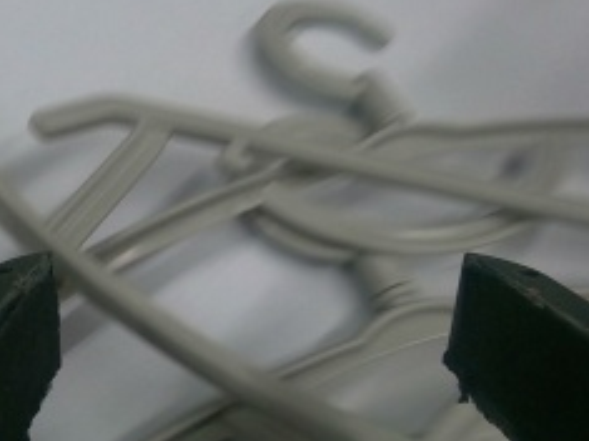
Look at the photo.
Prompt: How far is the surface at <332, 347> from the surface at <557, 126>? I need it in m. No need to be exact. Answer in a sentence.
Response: The vector from the surface at <332, 347> to the surface at <557, 126> has a length of 0.14 meters.

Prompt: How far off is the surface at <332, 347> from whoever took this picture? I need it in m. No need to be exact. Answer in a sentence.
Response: The estimated depth of the surface at <332, 347> from the camera is 0.16 meters.

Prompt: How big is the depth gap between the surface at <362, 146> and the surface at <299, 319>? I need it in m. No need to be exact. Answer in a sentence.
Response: How much farther the surface at <362, 146> is than the surface at <299, 319> from the camera: 0.03 meters.

